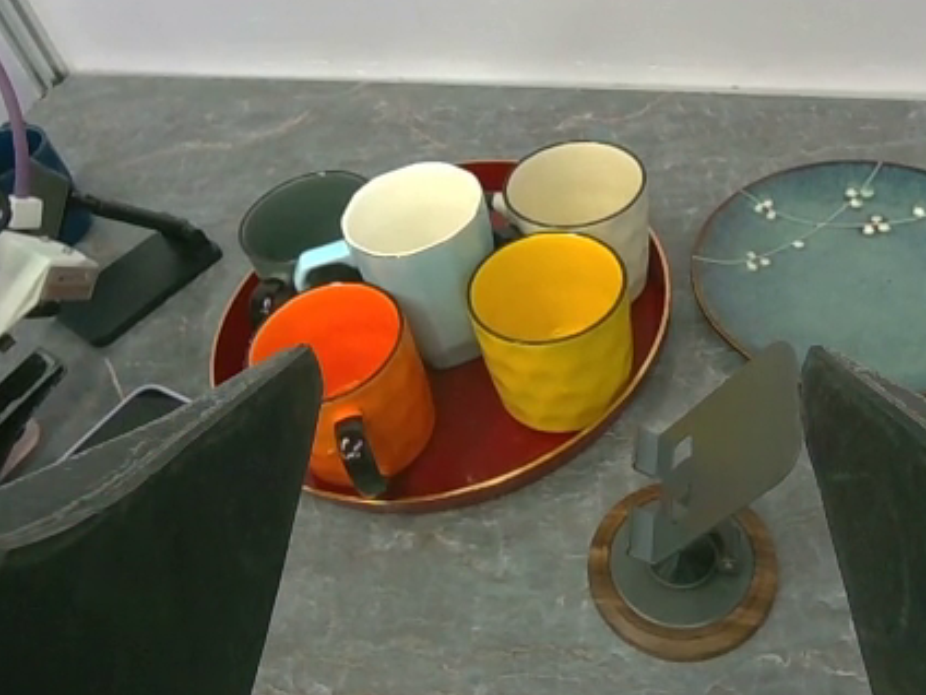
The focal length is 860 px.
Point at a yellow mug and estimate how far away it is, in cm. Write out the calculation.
Position in the image: (551, 302)
Endpoints: (541, 235), (562, 431)
Size in the image = √((562 - 541)² + (431 - 235)²) = 197 px
Physical size ≈ 11.2 cm
Distance = focal length · physical size / size in the image = 860 · 11.2 / 197 = 48.9 cm
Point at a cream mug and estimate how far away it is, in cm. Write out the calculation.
Position in the image: (575, 186)
Endpoints: (524, 160), (648, 235)
Size in the image = √((648 - 524)² + (235 - 160)²) = 145 px
Physical size ≈ 9.4 cm
Distance = focal length · physical size / size in the image = 860 · 9.4 / 145 = 55.8 cm
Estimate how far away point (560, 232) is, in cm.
49.2
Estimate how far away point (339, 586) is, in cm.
44.6
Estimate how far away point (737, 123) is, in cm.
70.7
